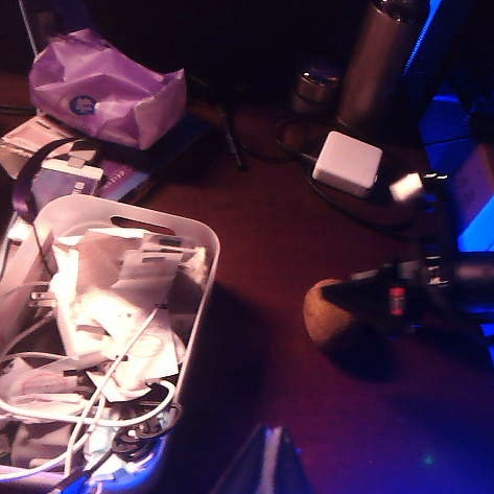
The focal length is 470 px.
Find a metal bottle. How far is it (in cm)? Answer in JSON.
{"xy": [377, 55], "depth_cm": 59.4}
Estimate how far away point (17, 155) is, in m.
0.514
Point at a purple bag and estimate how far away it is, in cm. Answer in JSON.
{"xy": [106, 92], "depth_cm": 50.7}
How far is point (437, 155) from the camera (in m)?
0.820
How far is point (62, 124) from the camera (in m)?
0.547
